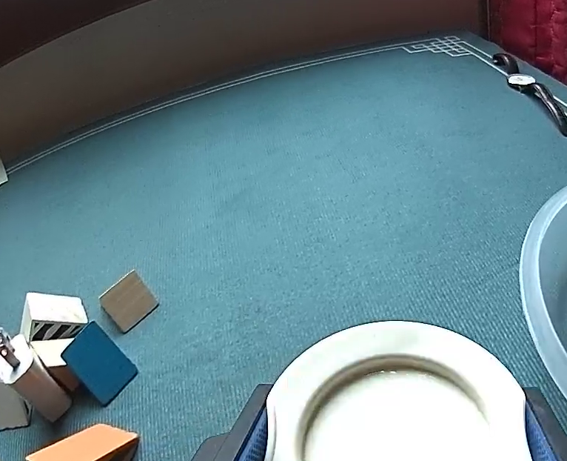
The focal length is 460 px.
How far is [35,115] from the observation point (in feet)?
1.858

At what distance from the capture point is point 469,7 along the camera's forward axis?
0.584m

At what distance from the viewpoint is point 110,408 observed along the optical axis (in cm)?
23.0

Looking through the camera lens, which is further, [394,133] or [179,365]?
[394,133]

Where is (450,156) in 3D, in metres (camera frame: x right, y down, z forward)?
(0.128, -0.060, 0.336)

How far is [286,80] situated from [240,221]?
0.248 metres

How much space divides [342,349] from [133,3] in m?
0.570

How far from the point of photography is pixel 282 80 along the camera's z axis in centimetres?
51.2

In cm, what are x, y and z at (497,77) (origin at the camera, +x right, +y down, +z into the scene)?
(22.3, -17.3, 43.6)

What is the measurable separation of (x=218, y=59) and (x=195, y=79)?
0.041m

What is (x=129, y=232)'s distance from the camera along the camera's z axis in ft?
1.139

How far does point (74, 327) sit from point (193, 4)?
0.438 meters

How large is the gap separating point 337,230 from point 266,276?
2.22 inches

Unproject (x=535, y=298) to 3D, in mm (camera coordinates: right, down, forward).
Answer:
(113, 30, 181)

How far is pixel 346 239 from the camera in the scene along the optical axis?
28.7cm

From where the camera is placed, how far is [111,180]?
42.0 centimetres

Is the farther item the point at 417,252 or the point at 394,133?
the point at 394,133

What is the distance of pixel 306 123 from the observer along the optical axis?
0.416m

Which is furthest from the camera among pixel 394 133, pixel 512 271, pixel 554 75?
pixel 554 75

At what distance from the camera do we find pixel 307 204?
323mm

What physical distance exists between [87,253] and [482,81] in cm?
41.3

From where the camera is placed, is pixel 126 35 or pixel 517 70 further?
pixel 126 35

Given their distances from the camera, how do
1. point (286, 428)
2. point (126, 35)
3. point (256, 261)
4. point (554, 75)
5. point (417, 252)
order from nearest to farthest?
point (286, 428), point (417, 252), point (256, 261), point (554, 75), point (126, 35)
